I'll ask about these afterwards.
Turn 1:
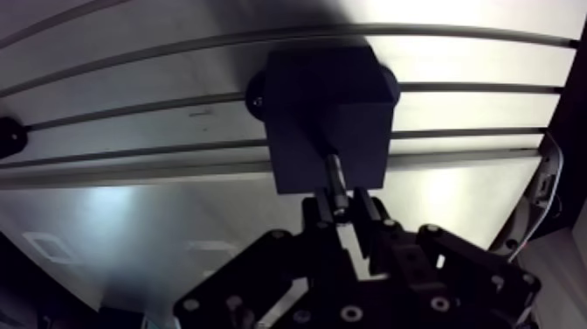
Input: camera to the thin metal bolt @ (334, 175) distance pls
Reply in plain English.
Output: Around 0.186 m.
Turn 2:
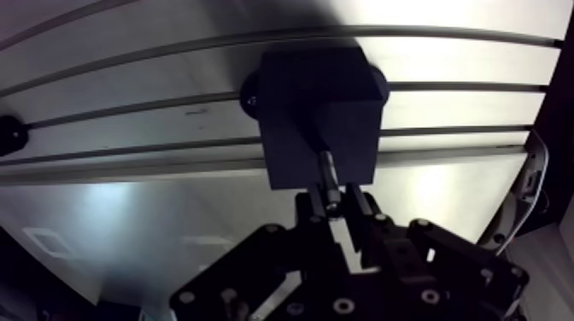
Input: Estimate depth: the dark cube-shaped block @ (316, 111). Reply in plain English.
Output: The camera is 0.187 m from the dark cube-shaped block @ (316, 111).
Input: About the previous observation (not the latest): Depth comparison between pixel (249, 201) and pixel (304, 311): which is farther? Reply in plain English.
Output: The more distant is pixel (249, 201).
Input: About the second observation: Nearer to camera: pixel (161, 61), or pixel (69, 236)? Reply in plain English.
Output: Pixel (161, 61) is closest.
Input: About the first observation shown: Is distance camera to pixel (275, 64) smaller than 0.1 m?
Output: No.
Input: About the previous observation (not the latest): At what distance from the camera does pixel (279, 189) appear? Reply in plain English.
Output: Estimated at 0.228 m.
